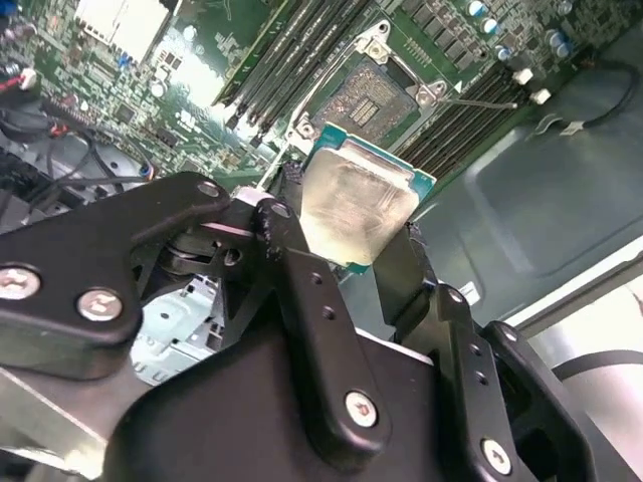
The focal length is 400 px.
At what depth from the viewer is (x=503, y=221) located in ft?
0.821

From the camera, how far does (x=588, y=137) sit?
235 mm

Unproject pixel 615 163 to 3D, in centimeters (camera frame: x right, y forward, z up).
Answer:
(15.8, 21.0, 4.1)

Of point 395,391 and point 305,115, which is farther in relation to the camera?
point 305,115

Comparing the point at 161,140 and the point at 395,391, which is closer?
the point at 395,391

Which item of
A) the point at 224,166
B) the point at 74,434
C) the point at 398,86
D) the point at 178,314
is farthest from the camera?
the point at 224,166

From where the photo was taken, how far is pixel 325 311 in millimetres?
80

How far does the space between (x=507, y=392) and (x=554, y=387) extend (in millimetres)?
11

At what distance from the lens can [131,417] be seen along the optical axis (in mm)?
53

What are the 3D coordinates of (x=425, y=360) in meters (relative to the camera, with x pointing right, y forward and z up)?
(0.025, 0.092, -0.028)

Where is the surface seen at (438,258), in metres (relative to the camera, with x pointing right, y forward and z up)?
(0.083, 0.279, -0.014)

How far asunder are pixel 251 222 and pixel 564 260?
16.9cm

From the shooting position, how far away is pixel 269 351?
7.3 cm

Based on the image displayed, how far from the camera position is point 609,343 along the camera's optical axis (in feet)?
1.073

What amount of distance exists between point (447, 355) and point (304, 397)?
0.131 ft

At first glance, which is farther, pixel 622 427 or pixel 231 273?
pixel 622 427

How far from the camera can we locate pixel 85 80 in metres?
0.274

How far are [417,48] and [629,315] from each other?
300 mm

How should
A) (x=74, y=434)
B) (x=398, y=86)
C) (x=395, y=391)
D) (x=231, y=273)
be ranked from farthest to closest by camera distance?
1. (x=398, y=86)
2. (x=231, y=273)
3. (x=395, y=391)
4. (x=74, y=434)

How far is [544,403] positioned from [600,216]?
0.484 ft

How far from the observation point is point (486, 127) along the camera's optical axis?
0.287 meters

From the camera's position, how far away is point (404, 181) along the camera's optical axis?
142 mm
